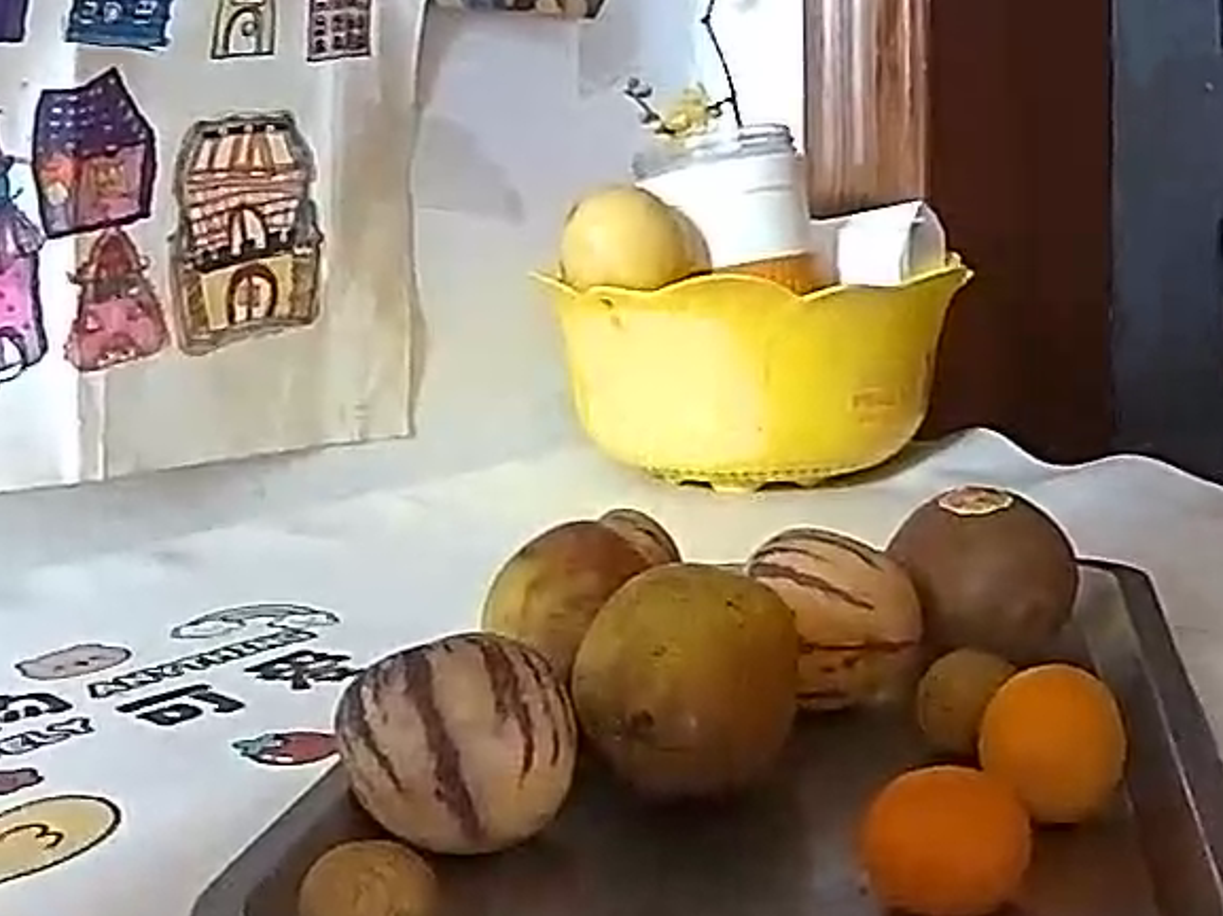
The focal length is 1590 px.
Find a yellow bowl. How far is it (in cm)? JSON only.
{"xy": [713, 378], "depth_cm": 69.3}
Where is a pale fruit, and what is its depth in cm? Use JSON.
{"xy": [630, 234], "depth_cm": 67.5}
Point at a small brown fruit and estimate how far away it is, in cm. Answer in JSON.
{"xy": [371, 893], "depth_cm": 28.7}
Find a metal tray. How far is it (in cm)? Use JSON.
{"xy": [630, 904], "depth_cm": 32.2}
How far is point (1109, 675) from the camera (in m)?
0.447
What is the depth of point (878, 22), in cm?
80.4
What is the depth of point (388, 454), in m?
0.745
